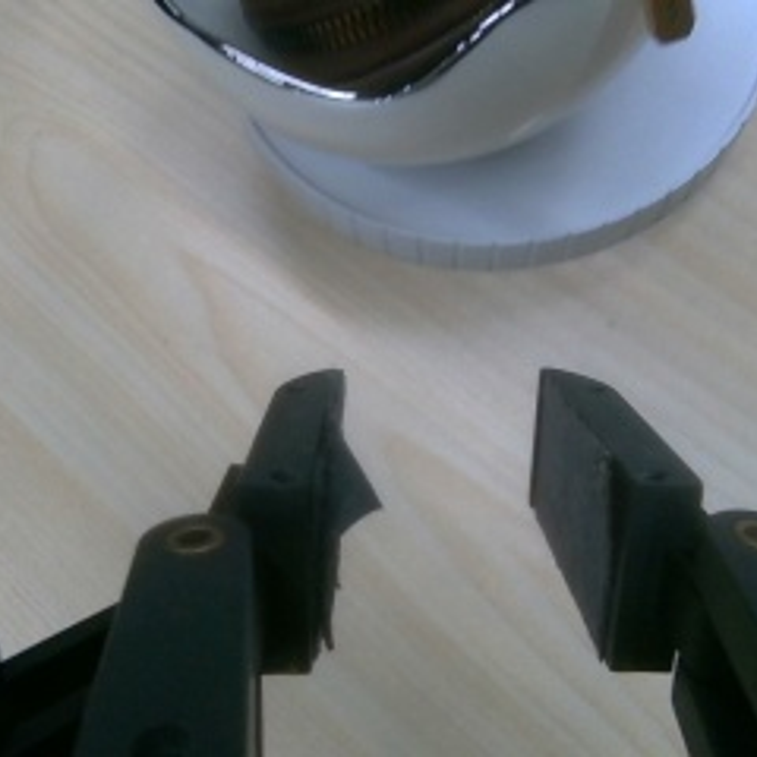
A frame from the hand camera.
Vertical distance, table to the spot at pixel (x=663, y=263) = 0.000 m
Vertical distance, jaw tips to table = 0.074 m
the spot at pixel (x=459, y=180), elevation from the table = 0.016 m
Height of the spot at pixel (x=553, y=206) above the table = 0.015 m
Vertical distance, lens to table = 0.185 m
